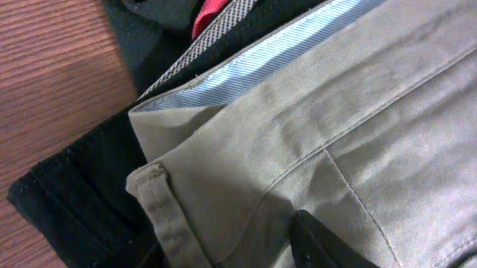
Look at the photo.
tool-frame planar fingertip move to the khaki shorts at (358,127) (centimeters): 5.4 right, 2.9 up
the khaki shorts at (358,127) depth estimate (centimeters): 10.7
